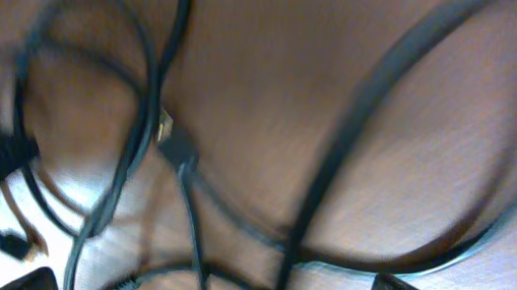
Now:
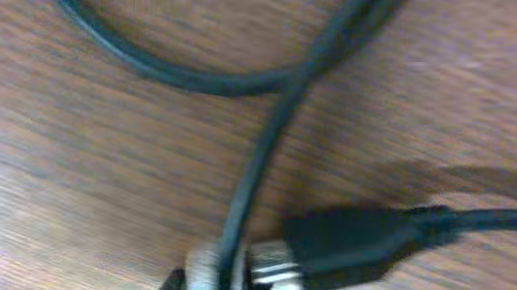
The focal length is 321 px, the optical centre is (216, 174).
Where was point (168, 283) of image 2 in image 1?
on the gripper
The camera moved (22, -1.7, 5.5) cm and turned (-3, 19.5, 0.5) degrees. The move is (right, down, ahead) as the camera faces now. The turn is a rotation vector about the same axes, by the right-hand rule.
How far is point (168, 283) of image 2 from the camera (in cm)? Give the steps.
Same point in image 1: it moves with the camera, so can't triangulate
Depth by eye ≈ 8.3 cm
